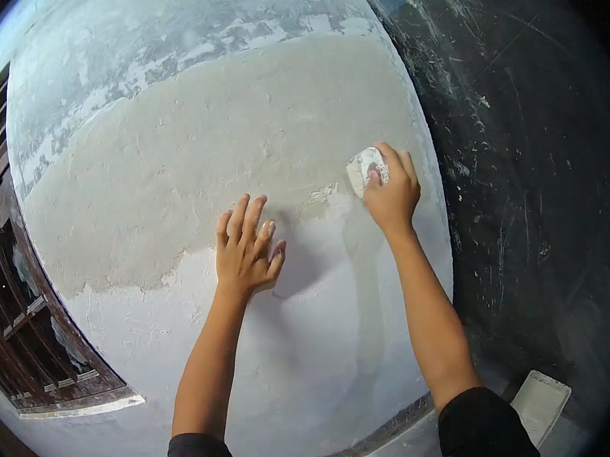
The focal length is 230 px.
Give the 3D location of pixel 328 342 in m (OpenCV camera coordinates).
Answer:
(0.053, 0.251, 0.471)

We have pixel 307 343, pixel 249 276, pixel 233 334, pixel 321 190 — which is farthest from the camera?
pixel 307 343

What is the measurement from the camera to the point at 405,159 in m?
0.313

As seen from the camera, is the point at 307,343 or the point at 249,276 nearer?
the point at 249,276

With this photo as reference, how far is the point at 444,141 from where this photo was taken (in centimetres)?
53.5

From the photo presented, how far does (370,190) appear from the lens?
1.052 ft

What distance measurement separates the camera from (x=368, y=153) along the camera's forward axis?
35.0 cm

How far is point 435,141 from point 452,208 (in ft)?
0.804

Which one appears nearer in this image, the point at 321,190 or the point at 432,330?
the point at 432,330

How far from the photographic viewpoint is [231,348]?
28.3cm

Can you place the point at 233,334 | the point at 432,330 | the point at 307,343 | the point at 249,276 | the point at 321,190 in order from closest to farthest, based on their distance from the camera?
1. the point at 432,330
2. the point at 233,334
3. the point at 249,276
4. the point at 321,190
5. the point at 307,343

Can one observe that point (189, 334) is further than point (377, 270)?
No

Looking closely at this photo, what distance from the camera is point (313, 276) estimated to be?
426 millimetres

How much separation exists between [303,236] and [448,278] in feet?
1.550

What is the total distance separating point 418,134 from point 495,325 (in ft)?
2.932

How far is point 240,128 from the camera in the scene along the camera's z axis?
1.103ft

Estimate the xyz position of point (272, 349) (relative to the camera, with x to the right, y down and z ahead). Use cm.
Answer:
(-6.4, 24.3, 42.3)

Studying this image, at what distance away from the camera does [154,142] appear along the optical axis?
289 mm

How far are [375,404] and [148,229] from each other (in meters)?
0.854

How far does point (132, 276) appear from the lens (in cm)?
31.0

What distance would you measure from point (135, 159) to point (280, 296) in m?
0.344

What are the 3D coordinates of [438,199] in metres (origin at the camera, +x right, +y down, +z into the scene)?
(0.333, -0.073, 0.514)

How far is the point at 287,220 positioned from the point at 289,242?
37 millimetres
